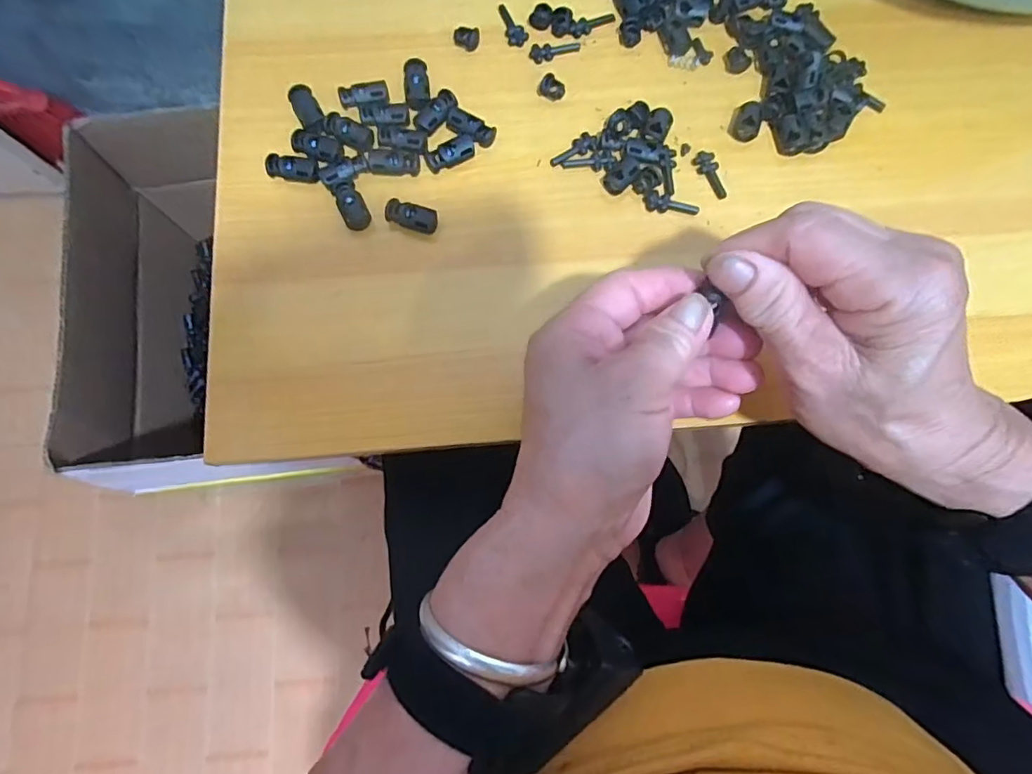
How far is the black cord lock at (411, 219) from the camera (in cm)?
29.2
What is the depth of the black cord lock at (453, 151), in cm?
30.0
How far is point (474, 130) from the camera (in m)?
0.299
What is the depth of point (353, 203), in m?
0.290
